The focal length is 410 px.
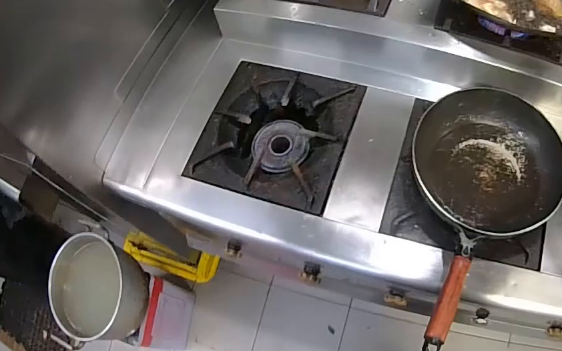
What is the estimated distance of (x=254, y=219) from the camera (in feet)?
2.510

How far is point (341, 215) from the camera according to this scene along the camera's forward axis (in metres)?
0.721

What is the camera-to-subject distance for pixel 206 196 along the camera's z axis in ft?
2.597

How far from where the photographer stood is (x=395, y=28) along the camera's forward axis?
77.4cm

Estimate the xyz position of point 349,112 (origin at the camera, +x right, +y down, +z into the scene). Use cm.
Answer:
(13.4, -12.7, 80.7)

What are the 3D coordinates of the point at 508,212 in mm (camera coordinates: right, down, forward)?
(395, 66, 637)

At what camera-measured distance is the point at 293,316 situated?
1.375 meters

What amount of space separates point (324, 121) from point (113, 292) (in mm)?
670

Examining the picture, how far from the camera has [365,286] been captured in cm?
135.5

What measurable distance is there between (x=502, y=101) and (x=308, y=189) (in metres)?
0.410

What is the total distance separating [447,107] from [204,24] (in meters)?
0.626

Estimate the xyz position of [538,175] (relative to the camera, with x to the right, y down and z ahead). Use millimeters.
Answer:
(465, -3, 643)

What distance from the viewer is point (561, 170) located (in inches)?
22.91

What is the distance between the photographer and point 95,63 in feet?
2.624

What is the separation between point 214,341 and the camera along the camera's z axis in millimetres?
1404
